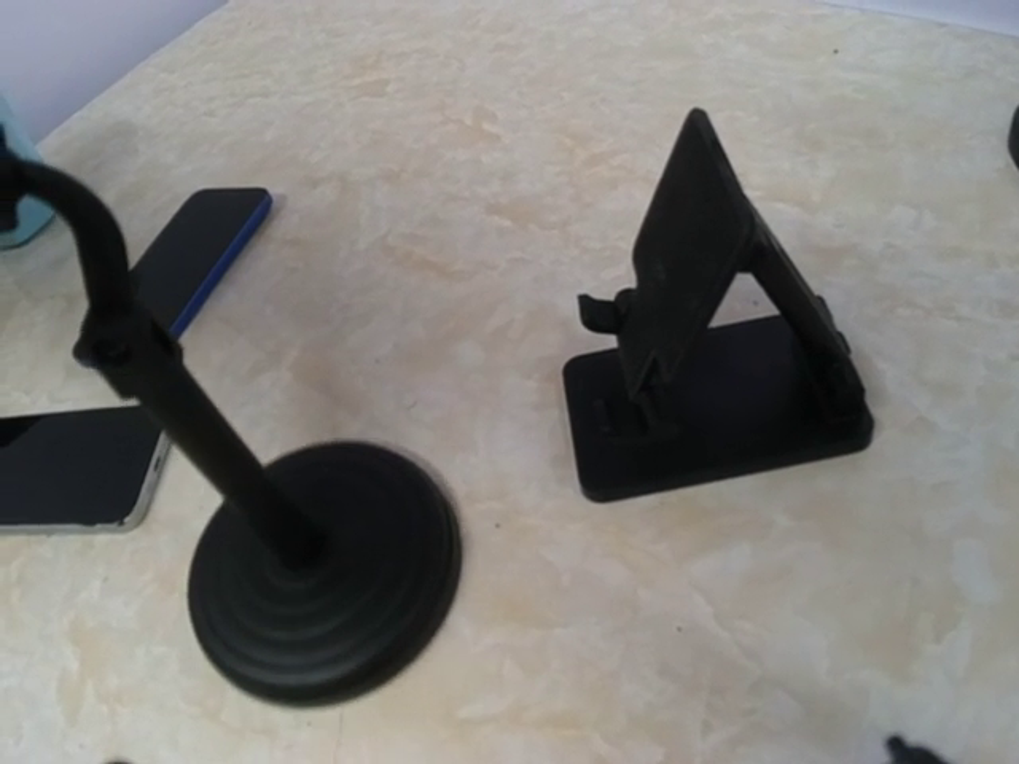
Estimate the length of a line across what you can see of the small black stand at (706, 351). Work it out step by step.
Physical size ~ 11.7 cm
Endpoints: (668, 162), (731, 476)
Apparent size = sqrt((731 - 668)**2 + (476 - 162)**2) = 320 px
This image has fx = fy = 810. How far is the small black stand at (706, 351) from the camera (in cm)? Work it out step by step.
Depth = focal length * physical size / apparent size = 810 * 11.7 / 320 = 29.6 cm
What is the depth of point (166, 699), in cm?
29.3
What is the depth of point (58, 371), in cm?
44.4
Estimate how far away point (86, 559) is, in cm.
34.8
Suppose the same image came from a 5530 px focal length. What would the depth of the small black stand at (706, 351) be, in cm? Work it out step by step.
Depth = focal length * physical size / apparent size = 5530 * 11.7 / 320 = 202.2 cm
